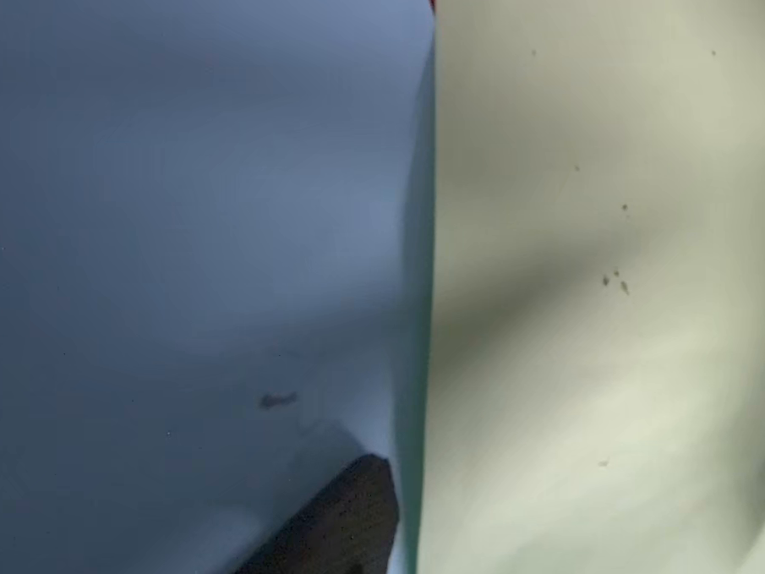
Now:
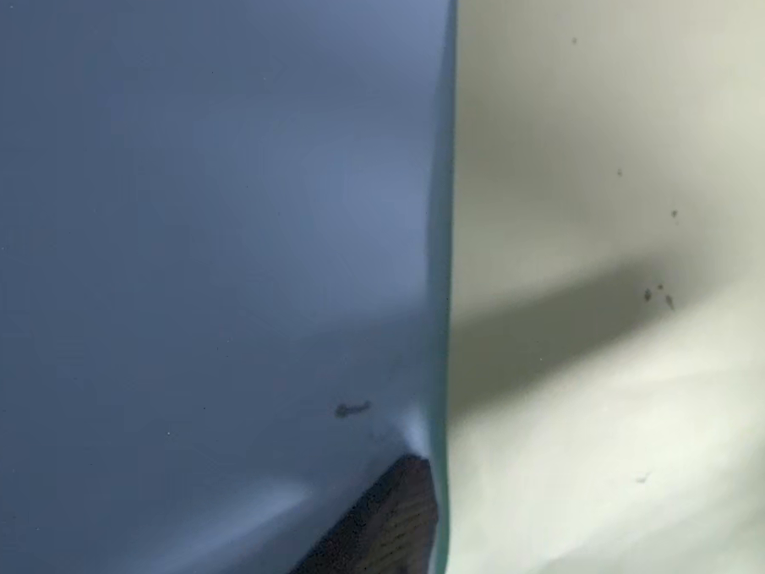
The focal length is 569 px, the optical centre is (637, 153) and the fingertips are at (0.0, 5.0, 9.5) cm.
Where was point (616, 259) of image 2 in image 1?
[577, 246]
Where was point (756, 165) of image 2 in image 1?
[689, 170]
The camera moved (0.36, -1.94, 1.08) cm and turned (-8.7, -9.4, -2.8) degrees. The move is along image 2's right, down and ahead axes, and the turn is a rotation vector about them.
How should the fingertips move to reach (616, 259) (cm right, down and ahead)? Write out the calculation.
Same point in image 1: (577, 246)
Lens distortion: small
Corrected for the turn = (577, 246) rotated by (8.7, 9.4, 2.8) degrees = (669, 158)
Parallax in y = 158 − 259 = -101 px
Pixels from centre = 158 − 153 = 5 px
Depth = (focal length × move down − pixels from centre × move ahead) ÷ parallax = (569 × (-1.94) − 5 × 1.08) ÷ (-101) = (-1103.86 − 5.4) ÷ (-101) = -1109.26 ÷ (-101) = 11.0 cm
Right of the camera = (x − centre x) × depth ÷ focal length = (616 − 637) × 11.0 ÷ 569 = -0.4 cm
Down from the camera = (y − centre y) × depth ÷ focal length = (259 − 153) × 11.0 ÷ 569 = 2.0 cm
From the fingertips = (right, down, depth) − fingertips = (-0.4, 2.0, 11.0) − (0.0, 5.0, 9.5) = (-0.4, -3.0, 1.5) cm
Would the fingertips close on that exact spot? no
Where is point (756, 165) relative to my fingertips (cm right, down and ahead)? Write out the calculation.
Same point in image 1: (689, 170)
Lens distortion: small
Corrected for the turn = (689, 170) rotated by (8.7, 9.4, 2.8) degrees = (788, 87)
Parallax in y = 87 − 165 = -78 px
Pixels from centre = 87 − 153 = -66 px
Depth = (focal length × move down − pixels from centre × move ahead) ÷ parallax = (569 × (-1.94) − (-66) × 1.08) ÷ (-78) = (-1103.86 − (-71.28)) ÷ (-78) = -1032.58 ÷ (-78) = 13.2 cm
Right of the camera = (x − centre x) × depth ÷ focal length = (756 − 637) × 13.2 ÷ 569 = 2.8 cm
Down from the camera = (y − centre y) × depth ÷ focal length = (165 − 153) × 13.2 ÷ 569 = 0.3 cm
From the fingertips = (right, down, depth) − fingertips = (2.8, 0.3, 13.2) − (0.0, 5.0, 9.5) = (2.8, -4.7, 3.7) cm
Would the fingertips close on that exact spot? no
